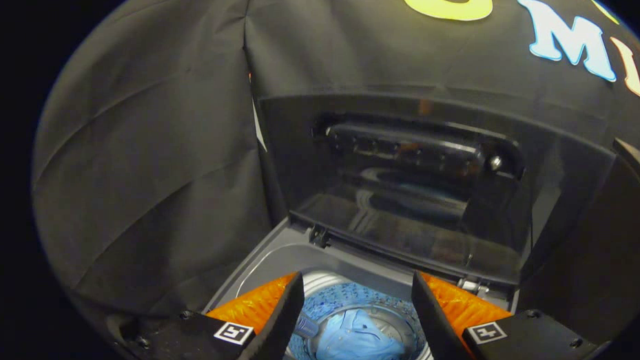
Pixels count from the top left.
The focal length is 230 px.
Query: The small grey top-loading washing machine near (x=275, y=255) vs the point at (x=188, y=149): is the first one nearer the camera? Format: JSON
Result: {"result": true}
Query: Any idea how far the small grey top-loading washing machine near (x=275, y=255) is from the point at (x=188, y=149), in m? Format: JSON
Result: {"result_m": 0.462}
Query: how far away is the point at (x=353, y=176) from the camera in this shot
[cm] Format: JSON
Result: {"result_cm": 24.9}
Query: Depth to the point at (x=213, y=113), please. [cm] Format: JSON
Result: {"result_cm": 60.1}
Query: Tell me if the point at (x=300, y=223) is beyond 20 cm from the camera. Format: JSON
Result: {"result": true}
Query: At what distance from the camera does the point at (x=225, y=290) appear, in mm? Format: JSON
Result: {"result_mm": 279}
